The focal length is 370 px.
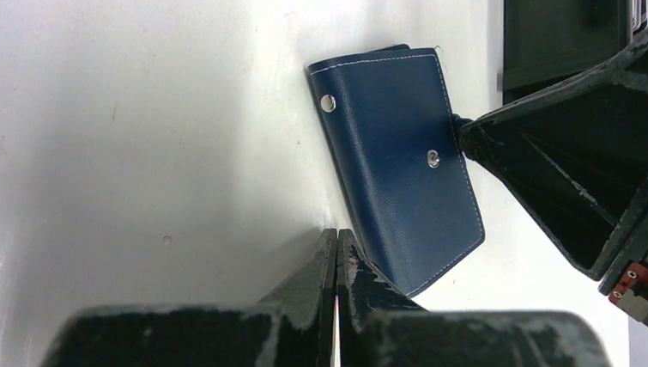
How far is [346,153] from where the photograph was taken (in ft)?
0.487

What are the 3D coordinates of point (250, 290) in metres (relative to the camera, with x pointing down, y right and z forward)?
(0.037, -0.025, 0.129)

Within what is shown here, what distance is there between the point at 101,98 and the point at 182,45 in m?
0.030

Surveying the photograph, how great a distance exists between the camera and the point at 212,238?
0.122 meters

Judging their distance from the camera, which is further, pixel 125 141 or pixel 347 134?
pixel 347 134

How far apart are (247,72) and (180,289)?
0.250ft

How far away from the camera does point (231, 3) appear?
0.432ft

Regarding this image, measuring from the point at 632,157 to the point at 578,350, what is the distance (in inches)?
3.83

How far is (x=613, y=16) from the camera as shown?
21.8 cm

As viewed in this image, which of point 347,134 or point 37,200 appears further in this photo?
point 347,134

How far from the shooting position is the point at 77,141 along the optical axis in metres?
0.100

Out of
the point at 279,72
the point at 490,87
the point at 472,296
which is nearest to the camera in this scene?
the point at 279,72

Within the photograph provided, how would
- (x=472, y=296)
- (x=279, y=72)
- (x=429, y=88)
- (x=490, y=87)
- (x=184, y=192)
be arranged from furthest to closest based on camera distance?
(x=490, y=87), (x=472, y=296), (x=429, y=88), (x=279, y=72), (x=184, y=192)

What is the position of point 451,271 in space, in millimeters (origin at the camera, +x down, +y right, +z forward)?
(51, 75, 212)

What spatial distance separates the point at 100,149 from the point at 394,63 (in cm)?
11.7

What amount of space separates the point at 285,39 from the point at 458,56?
134 mm

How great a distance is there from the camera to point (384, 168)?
0.154 metres

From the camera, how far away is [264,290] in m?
0.133

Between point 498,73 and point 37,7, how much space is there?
26.6 centimetres

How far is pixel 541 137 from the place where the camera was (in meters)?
0.124

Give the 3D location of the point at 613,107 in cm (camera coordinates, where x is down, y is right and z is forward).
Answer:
(-2.1, 8.0, 9.8)

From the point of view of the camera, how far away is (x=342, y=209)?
16.0 centimetres

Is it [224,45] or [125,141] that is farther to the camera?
[224,45]
